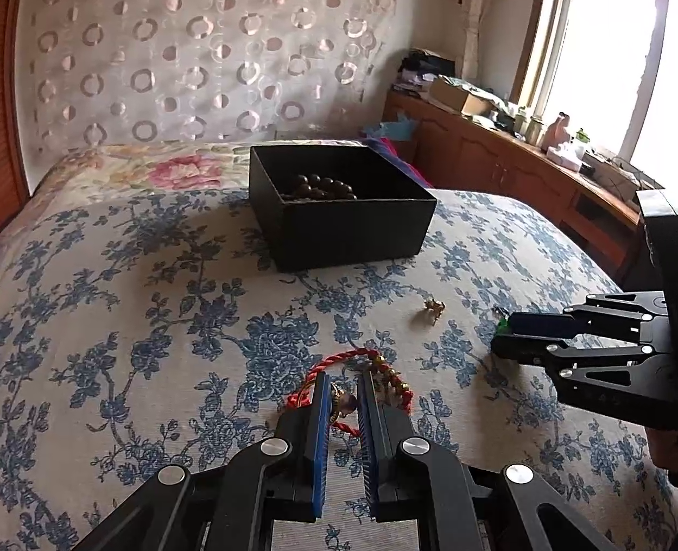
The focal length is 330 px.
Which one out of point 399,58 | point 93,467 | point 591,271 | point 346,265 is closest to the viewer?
point 93,467

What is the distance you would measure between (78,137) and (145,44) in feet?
2.219

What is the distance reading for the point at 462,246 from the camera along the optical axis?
321 mm

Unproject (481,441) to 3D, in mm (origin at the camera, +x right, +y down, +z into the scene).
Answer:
(79, 91, 157)

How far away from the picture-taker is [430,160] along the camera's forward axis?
1845 mm

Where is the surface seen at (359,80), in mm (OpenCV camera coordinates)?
(127, -1305, 1952)

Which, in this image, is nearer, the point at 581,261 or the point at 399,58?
the point at 581,261

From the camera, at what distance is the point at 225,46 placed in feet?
5.018

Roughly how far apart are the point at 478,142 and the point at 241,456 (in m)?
1.764

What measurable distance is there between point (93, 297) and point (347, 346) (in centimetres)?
18.3

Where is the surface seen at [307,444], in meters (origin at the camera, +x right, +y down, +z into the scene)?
(-0.008, 0.043, 0.076)

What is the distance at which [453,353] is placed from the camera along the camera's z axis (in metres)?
0.208

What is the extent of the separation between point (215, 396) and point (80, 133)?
217.4 centimetres

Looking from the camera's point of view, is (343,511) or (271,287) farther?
(271,287)

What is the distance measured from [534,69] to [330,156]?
2016mm

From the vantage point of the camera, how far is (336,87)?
6.334ft

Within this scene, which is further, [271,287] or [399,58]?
[399,58]

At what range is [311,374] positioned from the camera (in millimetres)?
174

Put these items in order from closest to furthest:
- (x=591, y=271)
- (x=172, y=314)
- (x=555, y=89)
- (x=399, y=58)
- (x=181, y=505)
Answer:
(x=181, y=505), (x=172, y=314), (x=591, y=271), (x=555, y=89), (x=399, y=58)

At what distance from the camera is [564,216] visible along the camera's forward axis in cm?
113.4

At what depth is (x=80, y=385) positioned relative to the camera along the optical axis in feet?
0.457

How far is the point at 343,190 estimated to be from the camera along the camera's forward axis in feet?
0.965

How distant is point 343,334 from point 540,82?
86.09 inches
